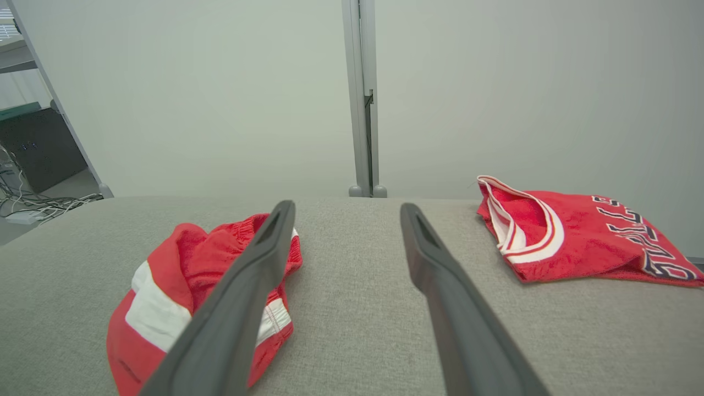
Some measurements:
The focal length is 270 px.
Find the distance between the spot at (513, 254) and the camera. Tell me briefly. Answer: Roughly 276mm.
Figure out whether the spot at (623, 87) or the spot at (214, 88) is nearer the camera. Tell me briefly. Answer: It's the spot at (623, 87).
Could you estimate how far the spot at (529, 175) is from the camera? Tell me briefly. Answer: Around 659mm.
